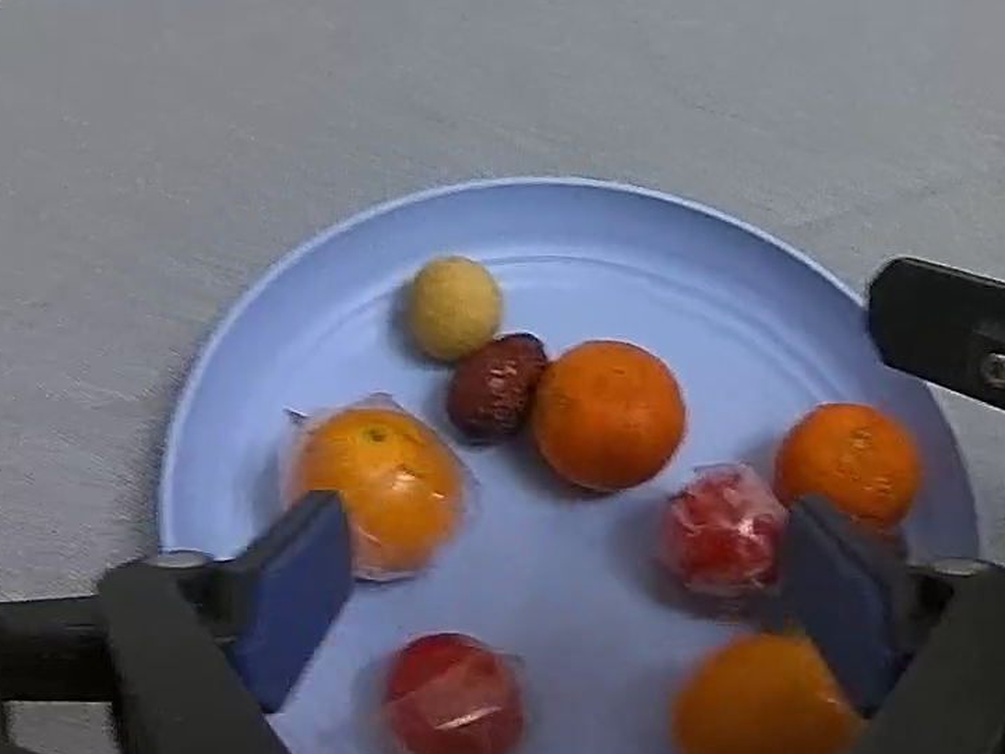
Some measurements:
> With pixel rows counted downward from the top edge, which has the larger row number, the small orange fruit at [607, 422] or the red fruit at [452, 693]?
the red fruit
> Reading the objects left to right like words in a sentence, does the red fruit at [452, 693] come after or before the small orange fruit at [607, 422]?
before
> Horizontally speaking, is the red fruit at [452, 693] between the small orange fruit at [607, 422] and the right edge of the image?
no
